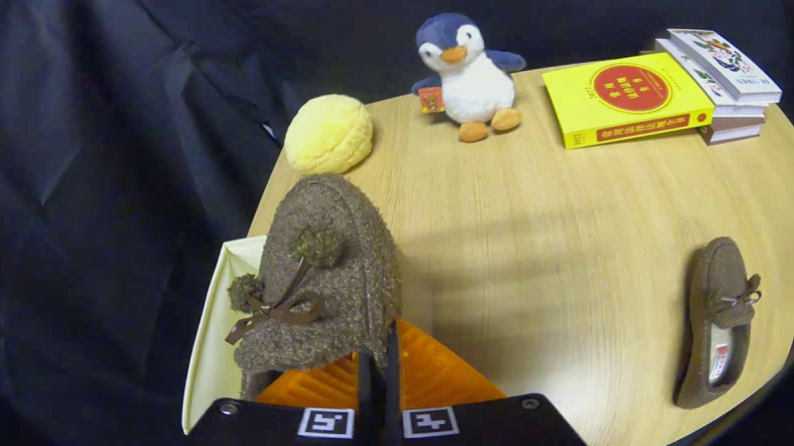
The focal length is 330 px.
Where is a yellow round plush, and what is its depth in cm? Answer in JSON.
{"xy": [329, 134], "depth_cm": 51.6}
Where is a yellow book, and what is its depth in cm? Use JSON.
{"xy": [625, 101], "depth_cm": 37.4}
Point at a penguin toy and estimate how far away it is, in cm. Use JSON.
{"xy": [469, 78], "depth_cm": 45.7}
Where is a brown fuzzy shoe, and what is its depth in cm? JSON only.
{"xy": [331, 275], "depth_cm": 13.5}
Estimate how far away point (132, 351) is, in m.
0.528
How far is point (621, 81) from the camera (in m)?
0.399
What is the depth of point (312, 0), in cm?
60.8
